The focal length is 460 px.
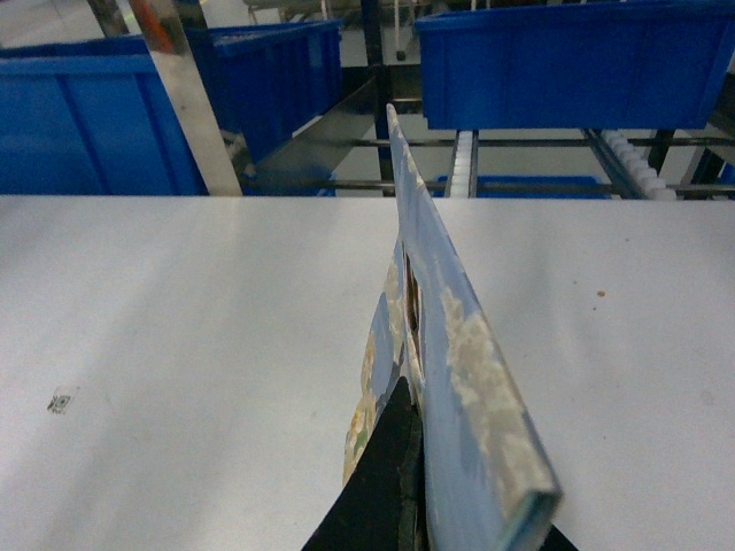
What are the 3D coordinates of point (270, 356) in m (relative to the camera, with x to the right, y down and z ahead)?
(-0.071, 0.047, 0.309)

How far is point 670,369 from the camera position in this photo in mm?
269

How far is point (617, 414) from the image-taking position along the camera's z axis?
25.2 cm

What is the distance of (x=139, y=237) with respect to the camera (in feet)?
1.402

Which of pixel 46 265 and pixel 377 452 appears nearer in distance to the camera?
pixel 377 452

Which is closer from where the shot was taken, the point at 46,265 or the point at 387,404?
the point at 387,404

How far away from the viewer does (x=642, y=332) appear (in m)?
0.290

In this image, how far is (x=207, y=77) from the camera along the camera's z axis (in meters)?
0.390

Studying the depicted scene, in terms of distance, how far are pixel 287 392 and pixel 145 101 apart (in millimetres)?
378

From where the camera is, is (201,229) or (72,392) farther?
(201,229)

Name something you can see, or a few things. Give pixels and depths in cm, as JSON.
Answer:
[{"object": "white-grey table", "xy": [208, 323], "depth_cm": 33.9}, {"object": "flower gift bag", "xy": [454, 346], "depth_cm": 7.2}]

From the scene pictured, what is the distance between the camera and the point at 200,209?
446 millimetres

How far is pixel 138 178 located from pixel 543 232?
1.511 feet

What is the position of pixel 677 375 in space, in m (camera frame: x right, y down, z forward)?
(0.172, 0.051, 0.265)

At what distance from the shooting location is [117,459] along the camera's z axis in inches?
10.49

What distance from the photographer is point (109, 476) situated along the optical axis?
0.259 meters

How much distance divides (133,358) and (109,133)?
0.328 m

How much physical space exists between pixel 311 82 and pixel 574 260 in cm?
70.6
